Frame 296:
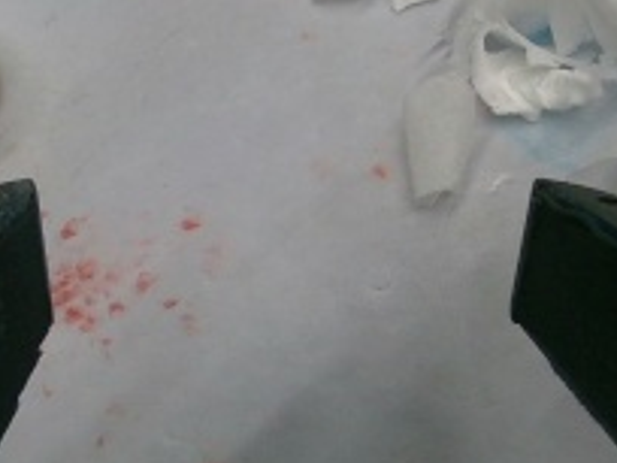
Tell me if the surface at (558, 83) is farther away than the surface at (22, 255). Yes
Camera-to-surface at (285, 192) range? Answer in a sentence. The surface at (285, 192) sits 0.155m from the camera.
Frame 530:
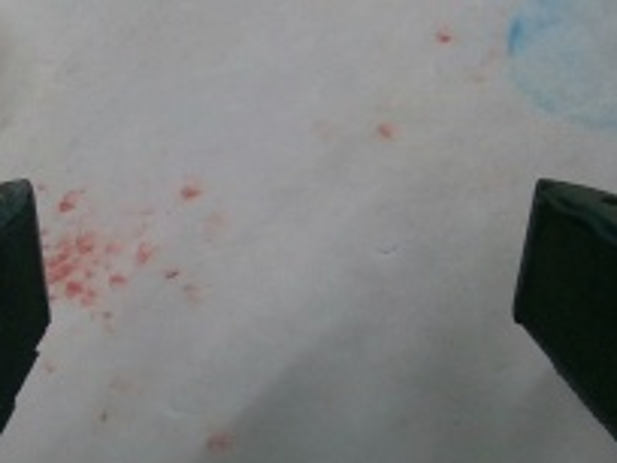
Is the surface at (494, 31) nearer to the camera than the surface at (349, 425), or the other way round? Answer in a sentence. When the surface at (349, 425) and the surface at (494, 31) are compared by distance to the camera, the closer is the surface at (349, 425).
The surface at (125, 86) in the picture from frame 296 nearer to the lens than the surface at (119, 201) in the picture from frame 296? No
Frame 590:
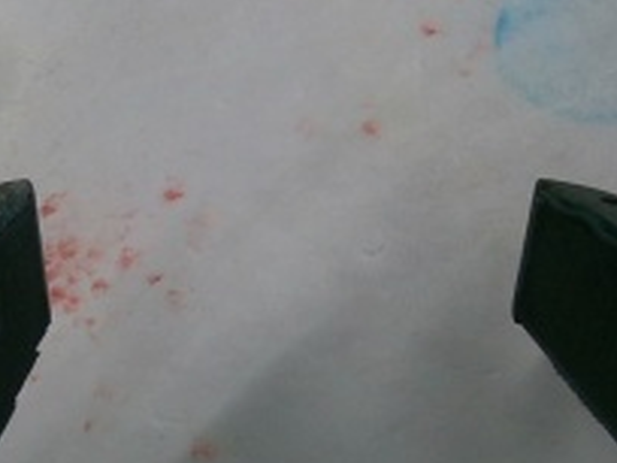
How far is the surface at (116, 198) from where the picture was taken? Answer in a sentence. Looking through the camera, the surface at (116, 198) is about 0.150m away.
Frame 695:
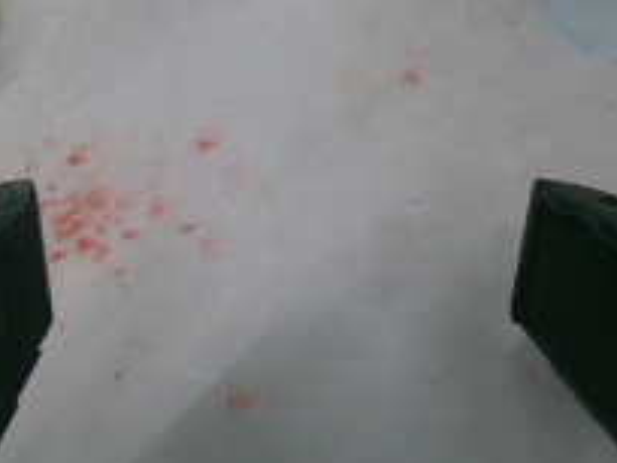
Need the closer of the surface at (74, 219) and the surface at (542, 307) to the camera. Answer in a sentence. Of the two, the surface at (74, 219) and the surface at (542, 307), the one nearest the camera is the surface at (542, 307).
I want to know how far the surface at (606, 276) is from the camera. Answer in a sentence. The picture puts the surface at (606, 276) at a depth of 0.081m.
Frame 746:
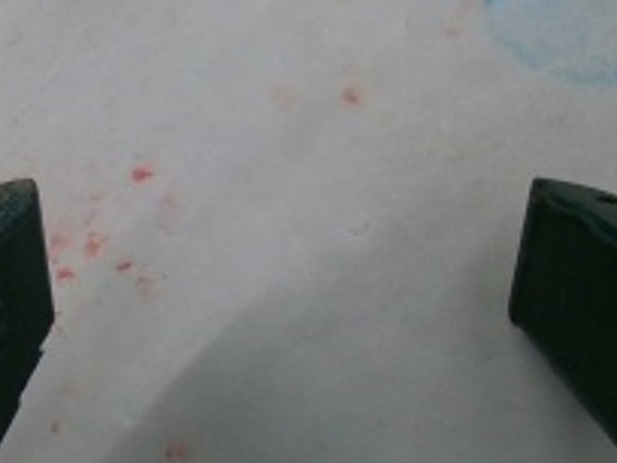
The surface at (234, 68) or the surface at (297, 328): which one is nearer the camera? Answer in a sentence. Comparing how far the surface at (234, 68) and the surface at (297, 328) are from the camera, the nearer is the surface at (297, 328).
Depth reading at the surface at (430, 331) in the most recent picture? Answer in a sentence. The distance from the camera to the surface at (430, 331) in the most recent picture is 0.108m.
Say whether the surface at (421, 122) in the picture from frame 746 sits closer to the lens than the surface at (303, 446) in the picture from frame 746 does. No
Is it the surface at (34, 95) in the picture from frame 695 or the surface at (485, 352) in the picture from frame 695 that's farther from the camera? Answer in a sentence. Of the surface at (34, 95) in the picture from frame 695 and the surface at (485, 352) in the picture from frame 695, the one farther from the camera is the surface at (34, 95) in the picture from frame 695.
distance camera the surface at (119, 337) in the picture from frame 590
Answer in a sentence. The camera depth at the surface at (119, 337) in the picture from frame 590 is 0.132m.
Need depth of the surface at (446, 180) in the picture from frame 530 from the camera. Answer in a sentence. From where the picture was taken, the surface at (446, 180) in the picture from frame 530 is about 0.138m away.
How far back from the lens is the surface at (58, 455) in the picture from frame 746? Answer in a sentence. By my estimate, the surface at (58, 455) in the picture from frame 746 is 0.111m from the camera.
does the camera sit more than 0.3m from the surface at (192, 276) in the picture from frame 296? No
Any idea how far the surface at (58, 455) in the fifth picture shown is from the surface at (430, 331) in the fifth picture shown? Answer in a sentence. Between the surface at (58, 455) in the fifth picture shown and the surface at (430, 331) in the fifth picture shown, the distance is 0.068m.
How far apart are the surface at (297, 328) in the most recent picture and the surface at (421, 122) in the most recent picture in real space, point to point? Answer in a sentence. The 3D distance between the surface at (297, 328) in the most recent picture and the surface at (421, 122) in the most recent picture comes to 0.046m.
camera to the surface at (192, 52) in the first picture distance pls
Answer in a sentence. The camera's distance to the surface at (192, 52) in the first picture comes out to 0.190m.
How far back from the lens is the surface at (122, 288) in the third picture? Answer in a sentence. The range from the camera to the surface at (122, 288) in the third picture is 0.137m.
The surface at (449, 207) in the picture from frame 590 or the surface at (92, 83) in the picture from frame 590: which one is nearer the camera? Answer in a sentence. Depth-wise, of the surface at (449, 207) in the picture from frame 590 and the surface at (92, 83) in the picture from frame 590, the nearer is the surface at (449, 207) in the picture from frame 590.
